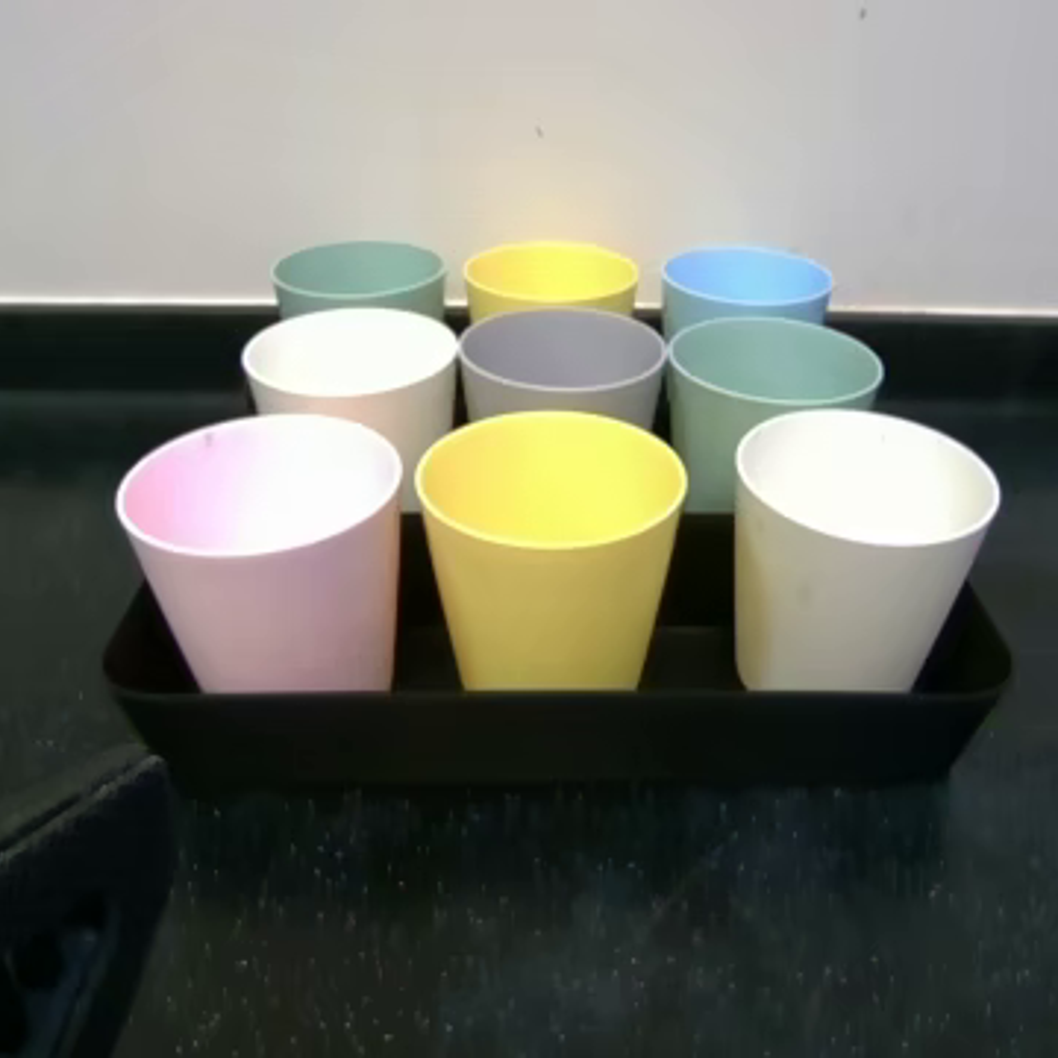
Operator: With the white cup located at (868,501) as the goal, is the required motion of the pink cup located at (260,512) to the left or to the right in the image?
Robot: right
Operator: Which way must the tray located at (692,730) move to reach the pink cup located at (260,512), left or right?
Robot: left
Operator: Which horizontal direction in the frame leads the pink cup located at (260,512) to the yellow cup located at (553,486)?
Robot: right
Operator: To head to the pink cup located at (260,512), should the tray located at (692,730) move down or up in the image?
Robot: up
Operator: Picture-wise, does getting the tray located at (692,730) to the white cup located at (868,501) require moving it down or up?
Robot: up
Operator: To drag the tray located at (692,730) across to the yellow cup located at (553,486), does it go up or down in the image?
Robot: up
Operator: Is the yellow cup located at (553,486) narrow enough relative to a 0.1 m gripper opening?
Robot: Yes.
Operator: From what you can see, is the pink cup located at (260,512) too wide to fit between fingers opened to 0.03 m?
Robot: Yes.
